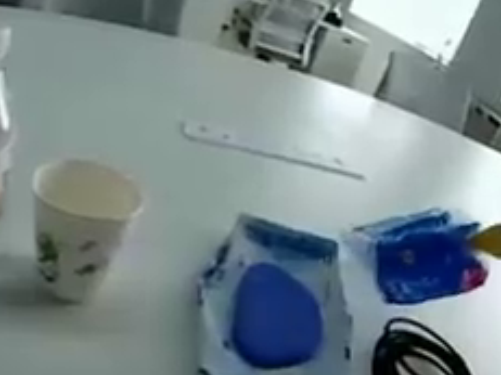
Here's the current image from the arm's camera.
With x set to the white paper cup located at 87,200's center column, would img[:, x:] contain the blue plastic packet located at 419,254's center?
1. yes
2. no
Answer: 1
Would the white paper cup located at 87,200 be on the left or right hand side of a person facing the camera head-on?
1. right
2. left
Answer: 1
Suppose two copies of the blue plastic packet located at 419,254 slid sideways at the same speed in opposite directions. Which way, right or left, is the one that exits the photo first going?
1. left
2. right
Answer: 2
